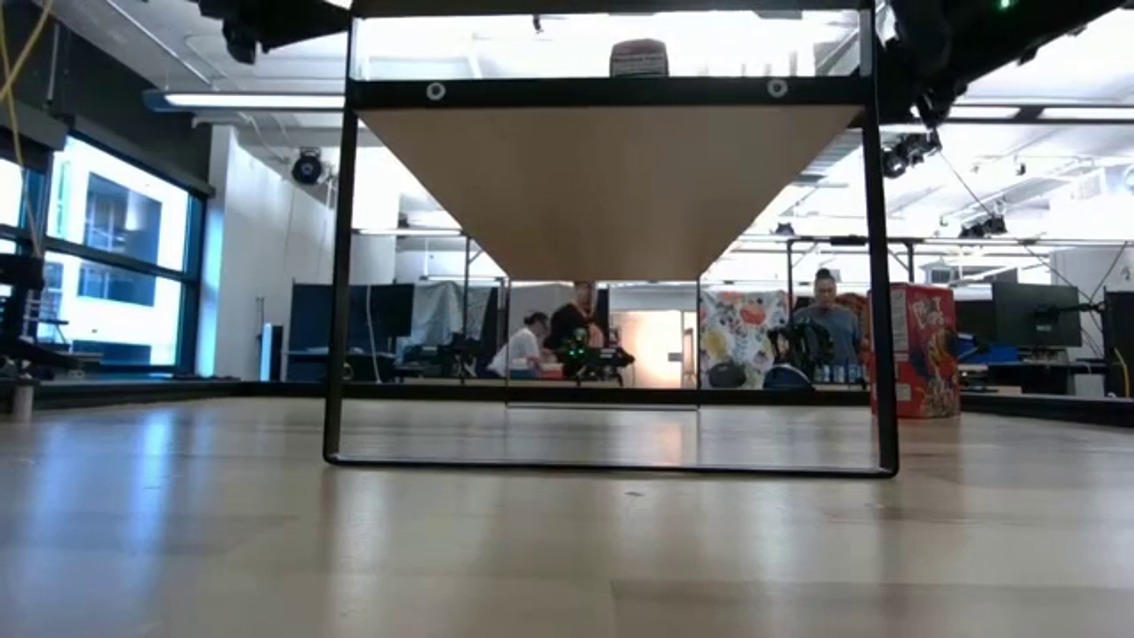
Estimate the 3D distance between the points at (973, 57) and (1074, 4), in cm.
5.5
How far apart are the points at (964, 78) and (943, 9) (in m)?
0.085
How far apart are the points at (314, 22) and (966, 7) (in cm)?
46.4
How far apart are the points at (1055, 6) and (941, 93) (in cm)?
9.8
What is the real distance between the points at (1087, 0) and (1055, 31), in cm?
2.0
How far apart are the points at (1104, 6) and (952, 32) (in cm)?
11.6
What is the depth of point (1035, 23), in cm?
36.4
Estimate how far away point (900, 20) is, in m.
0.345
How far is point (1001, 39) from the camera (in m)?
0.376
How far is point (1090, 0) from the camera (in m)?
0.354
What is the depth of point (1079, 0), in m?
0.355
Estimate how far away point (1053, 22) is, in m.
0.365
